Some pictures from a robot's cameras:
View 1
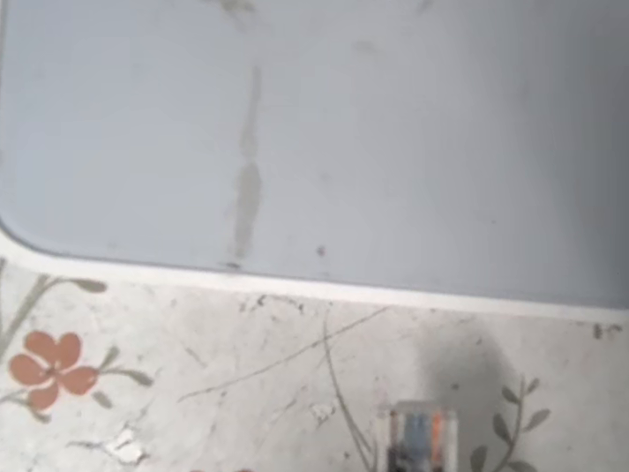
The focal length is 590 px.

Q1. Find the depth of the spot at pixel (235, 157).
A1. 10.3 cm

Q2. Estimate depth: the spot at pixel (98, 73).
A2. 10.5 cm

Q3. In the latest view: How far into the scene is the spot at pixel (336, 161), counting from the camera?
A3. 10.3 cm

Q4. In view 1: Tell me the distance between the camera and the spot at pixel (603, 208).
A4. 10.3 cm

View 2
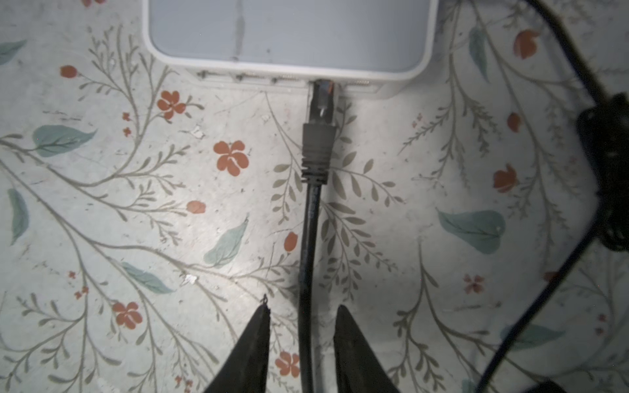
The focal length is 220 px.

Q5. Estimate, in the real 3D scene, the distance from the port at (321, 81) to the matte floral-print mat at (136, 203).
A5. 10.4 cm

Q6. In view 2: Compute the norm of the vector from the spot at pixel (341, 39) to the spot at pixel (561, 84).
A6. 10.3 cm

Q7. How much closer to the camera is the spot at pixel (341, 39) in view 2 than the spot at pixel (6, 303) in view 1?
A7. 2.7 cm

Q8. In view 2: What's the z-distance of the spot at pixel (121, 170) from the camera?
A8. 10.8 cm

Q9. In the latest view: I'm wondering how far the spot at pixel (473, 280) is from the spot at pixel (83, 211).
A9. 19.8 cm

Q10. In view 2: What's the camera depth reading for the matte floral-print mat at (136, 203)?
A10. 11.0 cm

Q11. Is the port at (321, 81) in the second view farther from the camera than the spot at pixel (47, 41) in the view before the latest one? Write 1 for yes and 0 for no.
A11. 0

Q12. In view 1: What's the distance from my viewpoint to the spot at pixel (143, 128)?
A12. 10.4 cm

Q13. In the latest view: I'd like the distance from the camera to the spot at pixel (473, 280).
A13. 10.9 cm

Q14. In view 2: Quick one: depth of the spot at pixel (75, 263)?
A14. 11.4 cm

